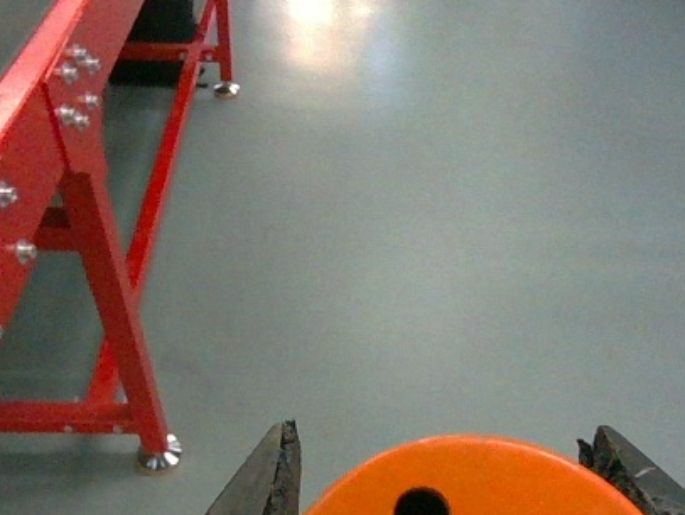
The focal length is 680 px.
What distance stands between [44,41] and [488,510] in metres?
0.688

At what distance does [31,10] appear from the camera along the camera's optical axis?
0.690 m

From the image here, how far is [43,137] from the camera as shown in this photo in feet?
2.009

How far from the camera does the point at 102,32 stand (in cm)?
79.1

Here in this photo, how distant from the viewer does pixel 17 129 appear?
552 millimetres

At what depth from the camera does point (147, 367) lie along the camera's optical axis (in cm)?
105.4

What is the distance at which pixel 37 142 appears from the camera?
59.7 centimetres

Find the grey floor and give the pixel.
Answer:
(464, 151)

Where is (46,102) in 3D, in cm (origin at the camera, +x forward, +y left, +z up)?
(62.8, 27.1, 14.1)

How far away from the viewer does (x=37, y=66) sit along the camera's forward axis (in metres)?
0.610

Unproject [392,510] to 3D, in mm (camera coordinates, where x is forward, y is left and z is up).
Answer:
(68, -5, -26)

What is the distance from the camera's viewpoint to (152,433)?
1.160 m
